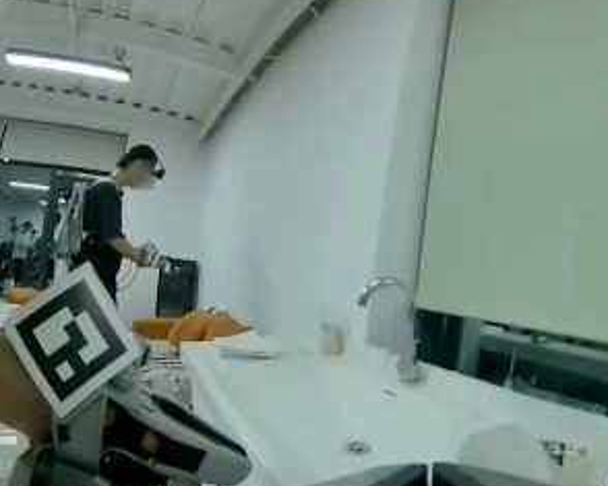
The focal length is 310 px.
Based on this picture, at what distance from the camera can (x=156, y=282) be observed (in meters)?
4.030

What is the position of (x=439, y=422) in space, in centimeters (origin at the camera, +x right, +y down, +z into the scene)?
(24.0, 34.9, 49.7)

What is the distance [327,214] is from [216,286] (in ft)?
5.914

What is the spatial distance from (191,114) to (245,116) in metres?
2.702

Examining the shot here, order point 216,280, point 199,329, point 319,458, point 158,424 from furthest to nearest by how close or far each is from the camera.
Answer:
1. point 216,280
2. point 199,329
3. point 319,458
4. point 158,424

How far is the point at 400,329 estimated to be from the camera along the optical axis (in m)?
0.970

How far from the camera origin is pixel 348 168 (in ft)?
3.885

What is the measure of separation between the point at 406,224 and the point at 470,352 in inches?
25.48

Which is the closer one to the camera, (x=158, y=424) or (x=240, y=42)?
(x=158, y=424)

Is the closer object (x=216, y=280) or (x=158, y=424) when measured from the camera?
(x=158, y=424)

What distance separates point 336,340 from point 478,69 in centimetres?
103.3

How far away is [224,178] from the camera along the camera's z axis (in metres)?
3.154

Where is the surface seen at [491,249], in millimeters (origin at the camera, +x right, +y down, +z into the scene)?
(513, 4, 765)

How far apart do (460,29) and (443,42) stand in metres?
0.083

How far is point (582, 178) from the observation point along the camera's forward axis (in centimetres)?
55.5

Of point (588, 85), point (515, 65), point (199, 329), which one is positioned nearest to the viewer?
point (588, 85)

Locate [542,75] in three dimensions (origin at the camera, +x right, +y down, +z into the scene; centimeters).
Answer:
(63.3, -53.1, 69.0)

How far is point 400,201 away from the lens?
3.195 ft

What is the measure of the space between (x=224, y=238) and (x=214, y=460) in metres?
2.597

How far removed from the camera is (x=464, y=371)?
1.097 meters

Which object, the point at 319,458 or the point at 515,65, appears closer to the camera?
the point at 319,458

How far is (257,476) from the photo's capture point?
1.229ft

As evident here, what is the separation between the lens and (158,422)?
198 mm
